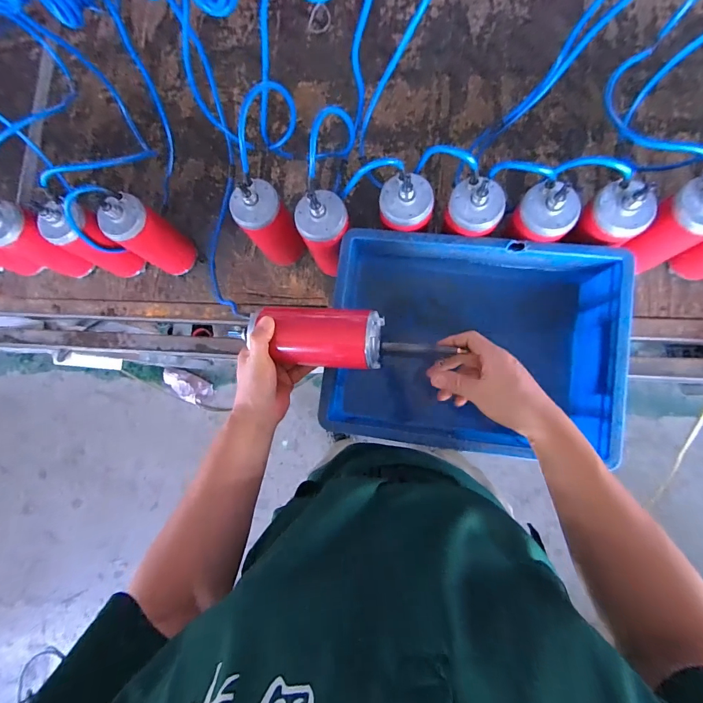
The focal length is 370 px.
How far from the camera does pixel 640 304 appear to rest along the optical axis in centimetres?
63.9

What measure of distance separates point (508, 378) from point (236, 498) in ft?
1.14

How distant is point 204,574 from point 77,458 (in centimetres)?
157.2

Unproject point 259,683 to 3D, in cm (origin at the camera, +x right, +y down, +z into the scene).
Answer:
(-4.9, 17.8, 19.9)

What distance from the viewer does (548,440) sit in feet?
1.35

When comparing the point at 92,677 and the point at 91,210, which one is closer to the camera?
the point at 92,677

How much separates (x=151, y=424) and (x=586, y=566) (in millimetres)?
1569

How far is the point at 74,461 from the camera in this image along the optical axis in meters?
1.60

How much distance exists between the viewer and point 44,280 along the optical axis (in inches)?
30.03

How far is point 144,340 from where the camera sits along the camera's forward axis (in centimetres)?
73.2

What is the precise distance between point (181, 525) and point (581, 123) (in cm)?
89.8

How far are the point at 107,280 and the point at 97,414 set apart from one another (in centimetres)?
109.3

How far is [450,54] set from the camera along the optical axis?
2.348 feet

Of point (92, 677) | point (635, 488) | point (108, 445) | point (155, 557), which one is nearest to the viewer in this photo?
point (92, 677)

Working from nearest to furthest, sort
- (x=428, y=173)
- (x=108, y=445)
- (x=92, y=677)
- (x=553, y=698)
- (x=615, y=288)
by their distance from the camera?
(x=553, y=698), (x=92, y=677), (x=615, y=288), (x=428, y=173), (x=108, y=445)

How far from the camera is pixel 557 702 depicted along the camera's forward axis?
0.618 ft

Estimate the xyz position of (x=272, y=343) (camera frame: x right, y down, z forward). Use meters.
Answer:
(-0.104, -0.010, 0.487)

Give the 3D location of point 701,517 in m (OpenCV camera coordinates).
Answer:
(1.199, 0.570, 1.277)

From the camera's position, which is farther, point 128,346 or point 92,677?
point 128,346

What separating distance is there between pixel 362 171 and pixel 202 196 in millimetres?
388

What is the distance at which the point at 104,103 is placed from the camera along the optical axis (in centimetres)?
79.1

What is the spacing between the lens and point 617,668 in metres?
0.21

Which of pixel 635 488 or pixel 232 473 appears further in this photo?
pixel 635 488
